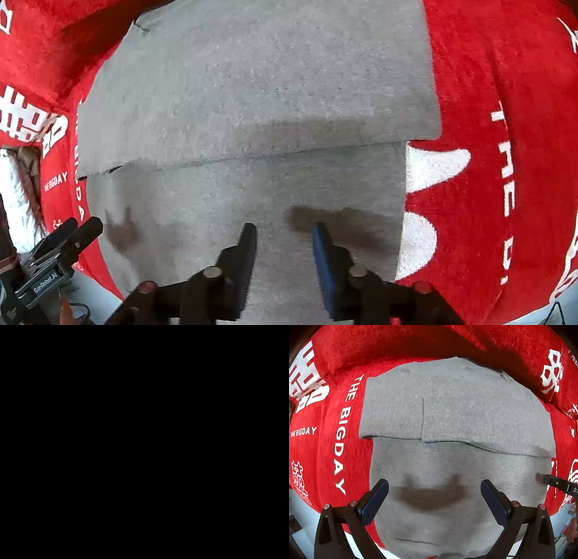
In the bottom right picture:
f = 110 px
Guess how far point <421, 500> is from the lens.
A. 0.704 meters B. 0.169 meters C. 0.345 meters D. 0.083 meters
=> B
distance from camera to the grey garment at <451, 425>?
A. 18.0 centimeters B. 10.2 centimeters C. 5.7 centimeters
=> A
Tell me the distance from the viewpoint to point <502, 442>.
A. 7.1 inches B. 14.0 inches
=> A
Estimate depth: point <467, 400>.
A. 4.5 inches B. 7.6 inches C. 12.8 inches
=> B
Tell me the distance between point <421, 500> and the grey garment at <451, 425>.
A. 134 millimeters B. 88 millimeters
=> A
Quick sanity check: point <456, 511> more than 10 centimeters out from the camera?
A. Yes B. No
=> A
